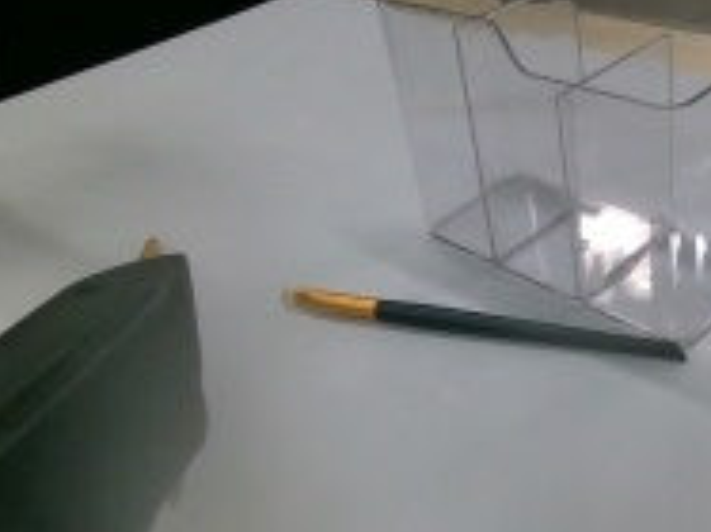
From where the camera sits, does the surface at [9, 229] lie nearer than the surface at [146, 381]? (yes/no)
no
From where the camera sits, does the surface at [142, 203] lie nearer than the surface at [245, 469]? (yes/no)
no
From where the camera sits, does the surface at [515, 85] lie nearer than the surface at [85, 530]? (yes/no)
no
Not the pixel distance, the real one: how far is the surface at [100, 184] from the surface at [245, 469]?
9.3 in
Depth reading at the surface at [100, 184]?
17.7 in
